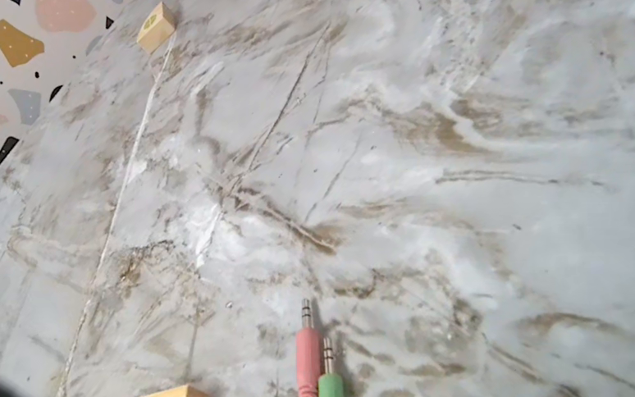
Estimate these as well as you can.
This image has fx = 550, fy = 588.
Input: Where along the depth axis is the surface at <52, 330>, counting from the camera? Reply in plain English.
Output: The surface at <52, 330> appears at a camera distance of 314 millimetres.
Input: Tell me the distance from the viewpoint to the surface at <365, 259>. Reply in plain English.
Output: The surface at <365, 259> lies at roughly 211 millimetres from the camera.
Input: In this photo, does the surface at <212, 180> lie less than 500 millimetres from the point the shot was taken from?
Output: Yes.
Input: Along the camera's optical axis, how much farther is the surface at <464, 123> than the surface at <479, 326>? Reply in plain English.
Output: Behind the surface at <479, 326>, at a greater camera distance, sits the surface at <464, 123>, by 44 millimetres.
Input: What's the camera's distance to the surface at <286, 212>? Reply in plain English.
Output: From the lens, the surface at <286, 212> is about 251 millimetres away.
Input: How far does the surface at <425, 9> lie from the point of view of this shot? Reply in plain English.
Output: The surface at <425, 9> sits 267 millimetres from the camera.
